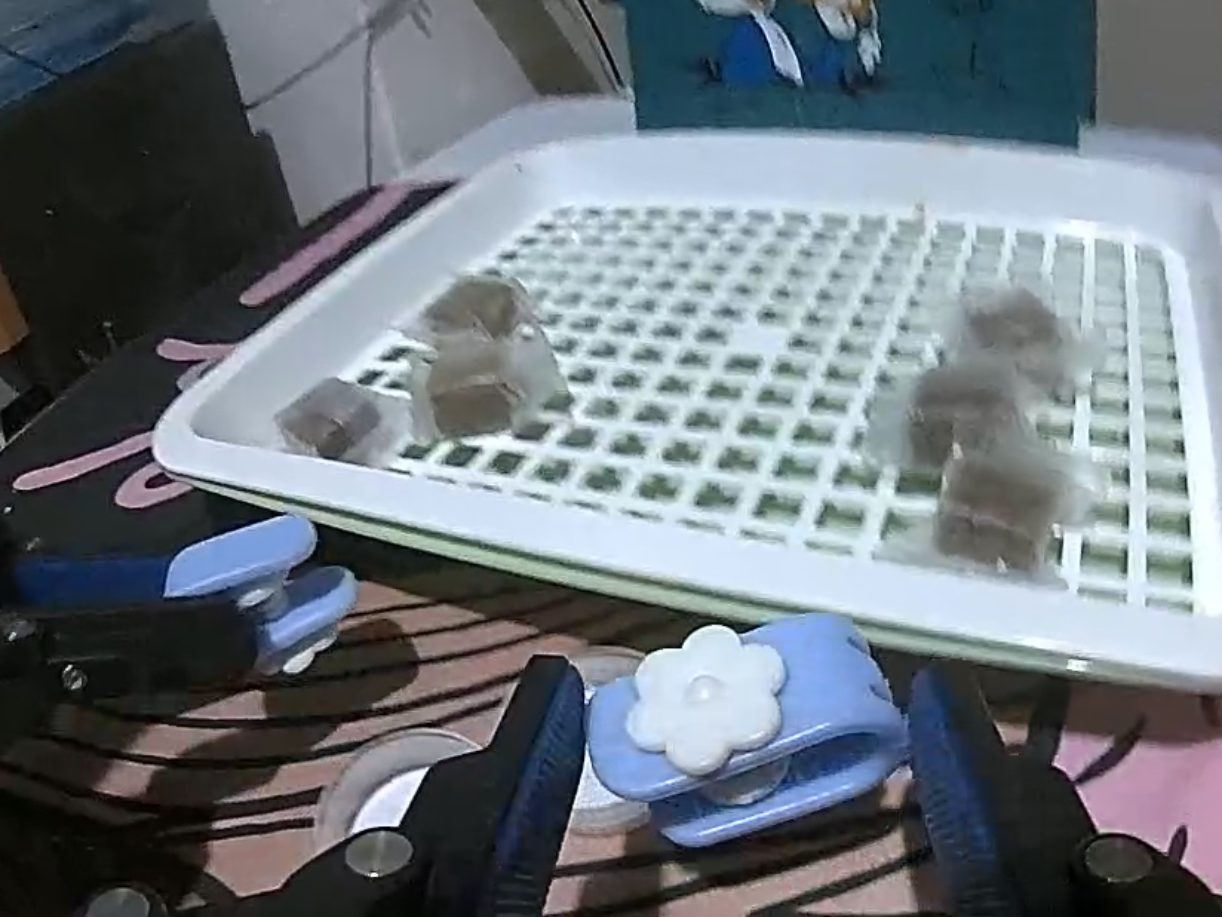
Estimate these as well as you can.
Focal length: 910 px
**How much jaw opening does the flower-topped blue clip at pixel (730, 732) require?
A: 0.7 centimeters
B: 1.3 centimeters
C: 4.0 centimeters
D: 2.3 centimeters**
C

